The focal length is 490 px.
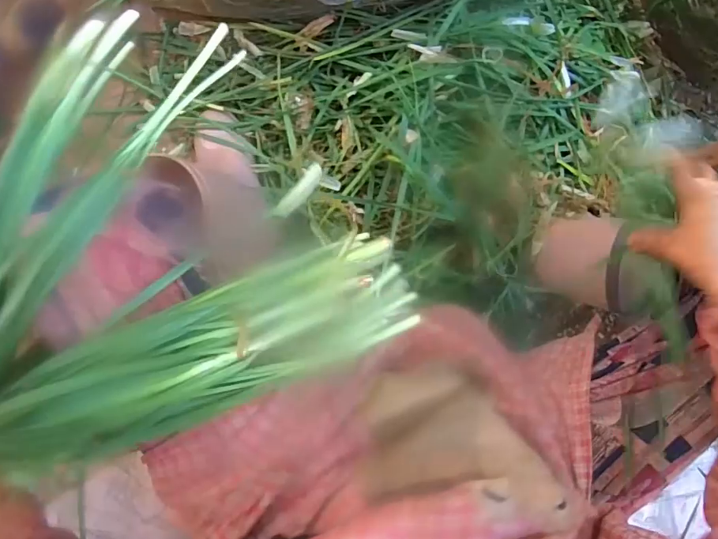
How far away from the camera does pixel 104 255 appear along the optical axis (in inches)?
10.68

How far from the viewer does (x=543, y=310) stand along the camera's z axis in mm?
687

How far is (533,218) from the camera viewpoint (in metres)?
0.578

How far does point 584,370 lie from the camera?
0.394 metres

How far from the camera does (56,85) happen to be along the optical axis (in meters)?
0.270

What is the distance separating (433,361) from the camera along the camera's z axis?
0.386 metres

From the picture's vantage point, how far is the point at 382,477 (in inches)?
11.31

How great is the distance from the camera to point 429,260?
0.643 meters

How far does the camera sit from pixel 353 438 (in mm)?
328
